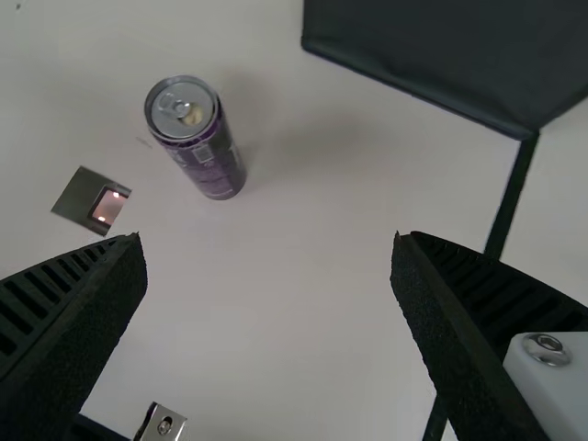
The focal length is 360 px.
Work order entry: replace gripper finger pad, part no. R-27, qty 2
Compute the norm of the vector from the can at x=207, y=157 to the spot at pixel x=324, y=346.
Roughly 220 mm in a straight line.
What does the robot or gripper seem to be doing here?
It looks like the open gripper is hovering over a white surface, possibly about to pick something up.
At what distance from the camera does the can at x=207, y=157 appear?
I'd say 287 mm.
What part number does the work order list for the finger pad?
R-27
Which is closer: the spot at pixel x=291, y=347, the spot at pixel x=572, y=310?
The spot at pixel x=572, y=310 is in front.
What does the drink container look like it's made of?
It looks like metal, probably aluminum.
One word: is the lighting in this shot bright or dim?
Dim
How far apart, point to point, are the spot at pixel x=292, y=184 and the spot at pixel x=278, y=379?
Looks like 205 mm.
